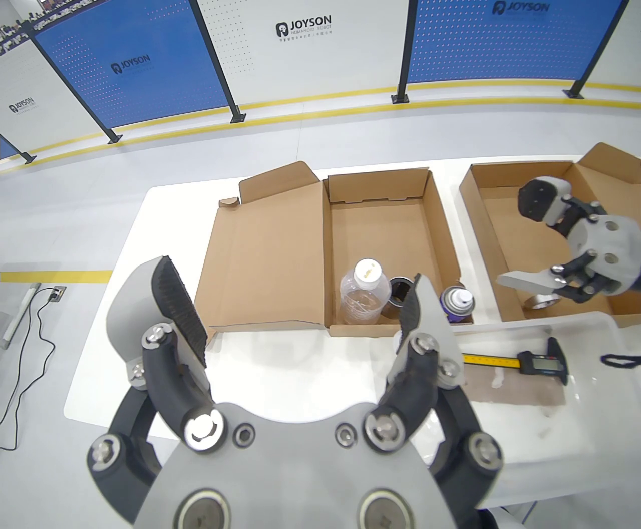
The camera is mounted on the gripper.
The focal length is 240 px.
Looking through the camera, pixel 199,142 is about 85.9 inches away.
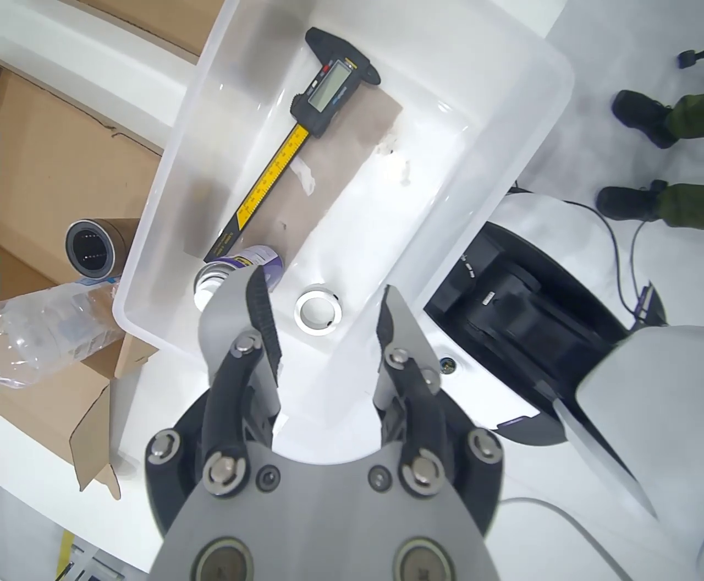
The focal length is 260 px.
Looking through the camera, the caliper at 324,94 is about 8.4 inches away.
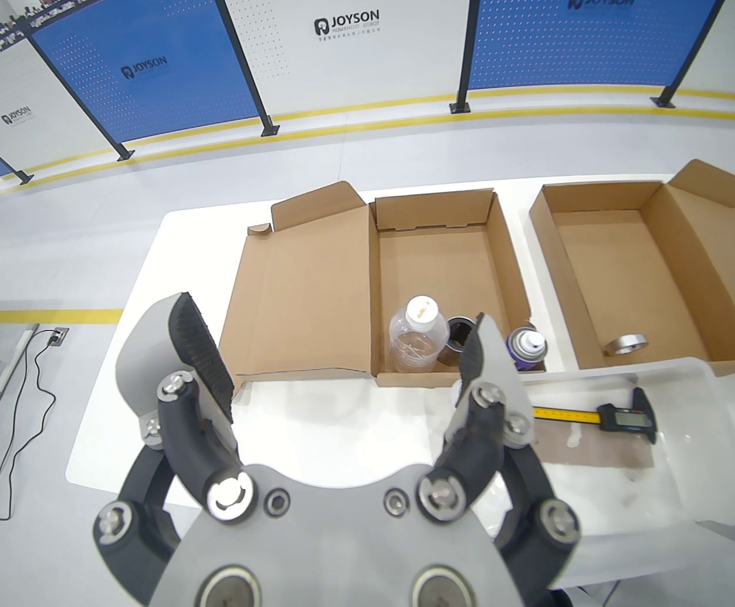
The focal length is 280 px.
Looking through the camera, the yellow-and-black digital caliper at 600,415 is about 14.6 inches away.
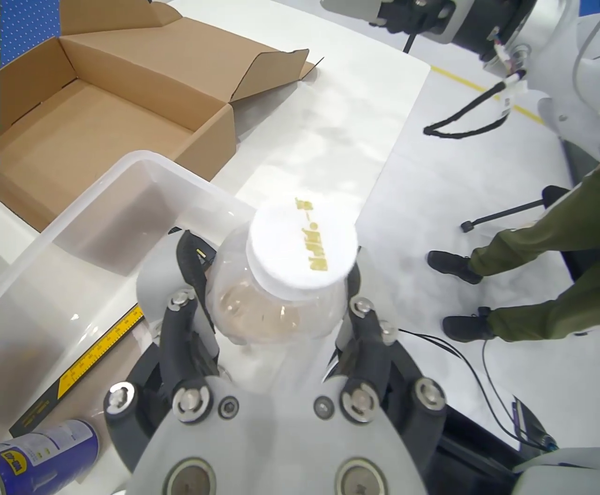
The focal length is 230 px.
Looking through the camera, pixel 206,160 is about 10.1 inches away.
